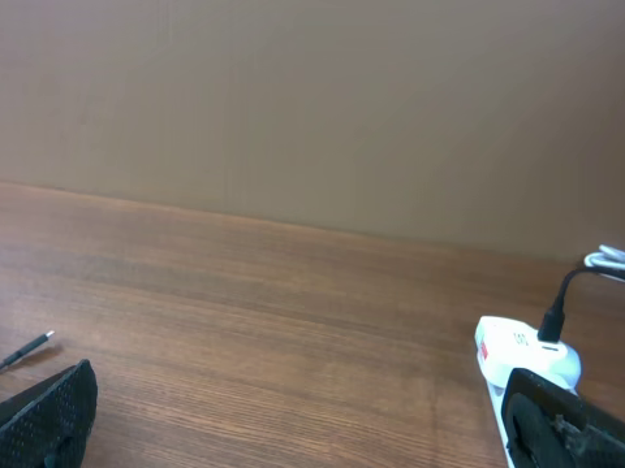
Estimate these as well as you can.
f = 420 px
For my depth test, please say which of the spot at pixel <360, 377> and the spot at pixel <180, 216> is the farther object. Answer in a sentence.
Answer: Measured from the camera, the farther of the spot at pixel <360, 377> and the spot at pixel <180, 216> is the spot at pixel <180, 216>.
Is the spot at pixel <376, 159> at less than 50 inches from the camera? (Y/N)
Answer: Y.
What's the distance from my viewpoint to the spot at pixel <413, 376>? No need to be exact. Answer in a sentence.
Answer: The spot at pixel <413, 376> has a depth from the camera of 14 inches.
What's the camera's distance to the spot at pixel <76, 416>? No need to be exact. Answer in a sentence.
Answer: The distance between the lens and the spot at pixel <76, 416> is 3 inches.
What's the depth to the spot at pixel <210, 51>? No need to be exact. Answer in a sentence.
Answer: The z-distance from the camera to the spot at pixel <210, 51> is 22 inches.
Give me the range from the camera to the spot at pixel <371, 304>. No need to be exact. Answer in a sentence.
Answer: The distance from the camera to the spot at pixel <371, 304> is 18 inches.
